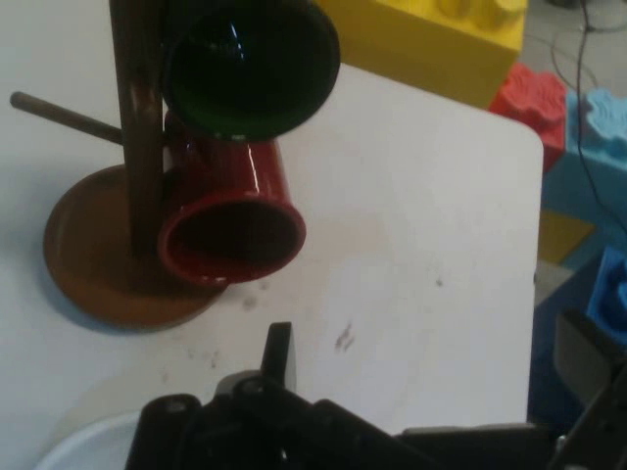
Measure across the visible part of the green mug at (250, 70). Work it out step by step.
Actual size ~ 8.6 cm
Opposite edges: (165, 70), (338, 70)
Apparent size = 338 - 165 = 173 px
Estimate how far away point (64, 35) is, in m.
0.574
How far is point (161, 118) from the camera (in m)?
0.340
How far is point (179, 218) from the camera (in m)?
0.369
